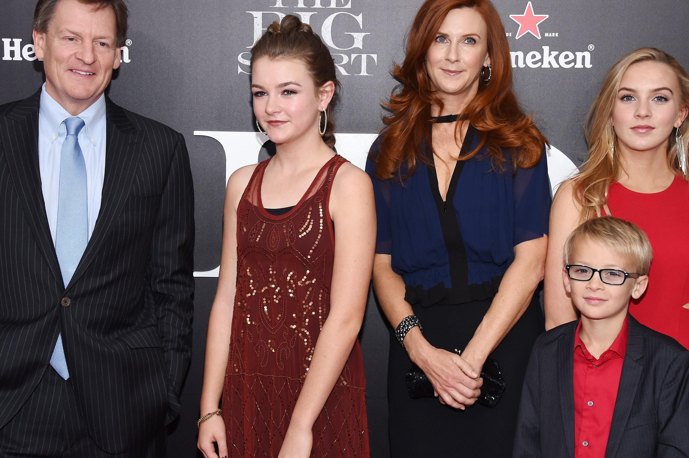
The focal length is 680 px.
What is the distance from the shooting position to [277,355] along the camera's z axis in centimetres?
194

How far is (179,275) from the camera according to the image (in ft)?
7.04

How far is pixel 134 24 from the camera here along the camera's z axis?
2.78 m

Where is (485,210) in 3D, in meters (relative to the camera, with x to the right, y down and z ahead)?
(0.44, -0.06, 2.11)

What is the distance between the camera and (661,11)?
2.73 metres

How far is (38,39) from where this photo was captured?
2084 millimetres

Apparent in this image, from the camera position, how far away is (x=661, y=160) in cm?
230

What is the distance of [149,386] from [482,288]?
1059 millimetres

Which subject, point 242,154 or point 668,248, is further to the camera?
point 242,154

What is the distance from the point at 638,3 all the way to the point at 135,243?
2147 millimetres

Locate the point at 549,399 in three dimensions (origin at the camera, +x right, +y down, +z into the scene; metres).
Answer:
(0.57, 0.47, 1.89)

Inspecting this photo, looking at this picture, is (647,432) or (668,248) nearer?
(647,432)

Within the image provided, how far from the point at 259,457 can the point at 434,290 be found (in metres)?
0.73

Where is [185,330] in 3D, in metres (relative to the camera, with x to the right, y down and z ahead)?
(-0.50, 0.32, 2.15)

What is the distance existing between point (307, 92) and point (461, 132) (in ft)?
1.82

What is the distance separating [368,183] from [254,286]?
1.46 ft

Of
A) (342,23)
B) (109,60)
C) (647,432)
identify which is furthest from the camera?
(342,23)

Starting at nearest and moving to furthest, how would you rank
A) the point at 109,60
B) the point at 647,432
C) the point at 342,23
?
the point at 647,432 < the point at 109,60 < the point at 342,23

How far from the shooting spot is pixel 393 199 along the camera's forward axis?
7.29ft

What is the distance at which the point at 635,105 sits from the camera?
226 cm

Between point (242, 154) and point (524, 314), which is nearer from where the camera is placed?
point (524, 314)

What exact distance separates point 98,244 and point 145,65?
3.73 ft

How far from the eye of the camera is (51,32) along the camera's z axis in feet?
6.72
